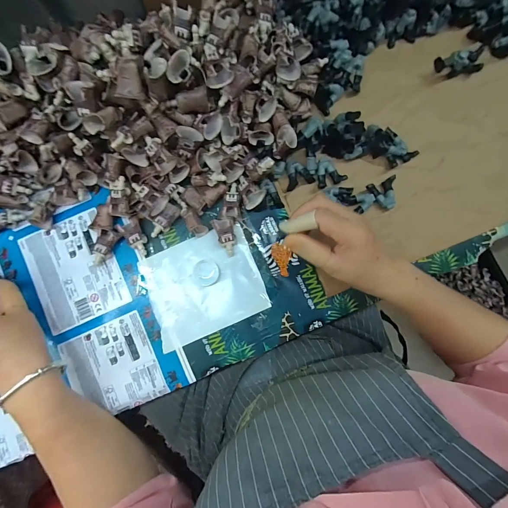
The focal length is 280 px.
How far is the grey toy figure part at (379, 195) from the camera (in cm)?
36.3
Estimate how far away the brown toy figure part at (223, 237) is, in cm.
36.0
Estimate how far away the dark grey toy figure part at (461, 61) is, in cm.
37.7
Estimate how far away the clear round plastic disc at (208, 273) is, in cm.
35.8
